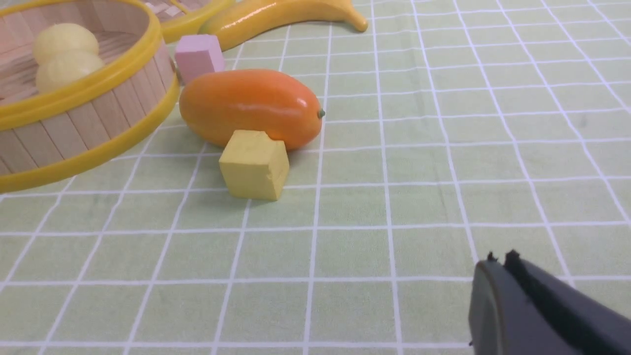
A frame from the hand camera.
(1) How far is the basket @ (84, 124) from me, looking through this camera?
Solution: It's roughly 13.3 inches from the lens.
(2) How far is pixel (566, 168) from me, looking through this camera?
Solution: It's roughly 11.9 inches from the lens.
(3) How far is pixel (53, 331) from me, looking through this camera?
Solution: It's roughly 10.0 inches from the lens.
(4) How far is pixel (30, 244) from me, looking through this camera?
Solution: It's roughly 12.0 inches from the lens.
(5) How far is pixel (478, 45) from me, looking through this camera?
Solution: It's roughly 17.3 inches from the lens.
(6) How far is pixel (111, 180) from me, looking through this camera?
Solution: It's roughly 13.6 inches from the lens.
